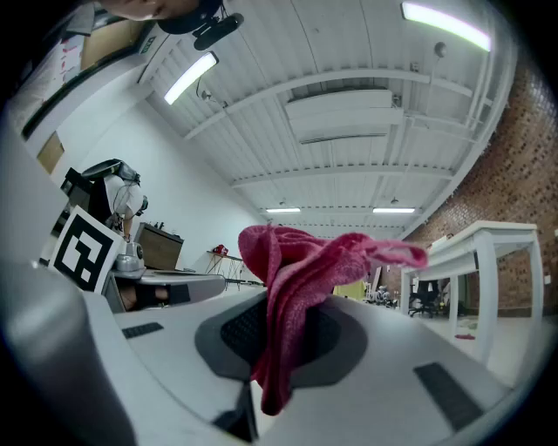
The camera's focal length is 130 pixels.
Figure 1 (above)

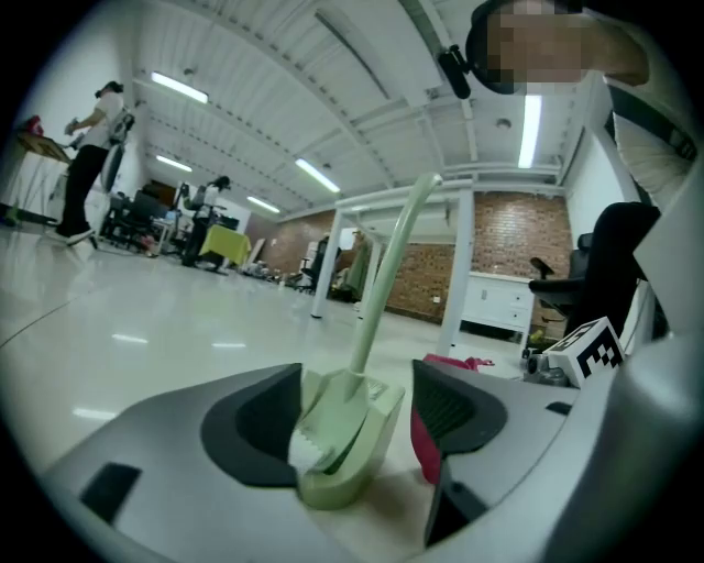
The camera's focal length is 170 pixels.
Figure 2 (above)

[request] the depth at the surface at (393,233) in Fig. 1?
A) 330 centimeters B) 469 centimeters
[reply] B
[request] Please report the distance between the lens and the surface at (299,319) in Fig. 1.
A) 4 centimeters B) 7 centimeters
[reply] B
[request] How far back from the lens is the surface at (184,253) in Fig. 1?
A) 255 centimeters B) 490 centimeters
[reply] A
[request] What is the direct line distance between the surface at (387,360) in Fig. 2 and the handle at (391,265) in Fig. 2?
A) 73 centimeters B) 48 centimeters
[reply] B
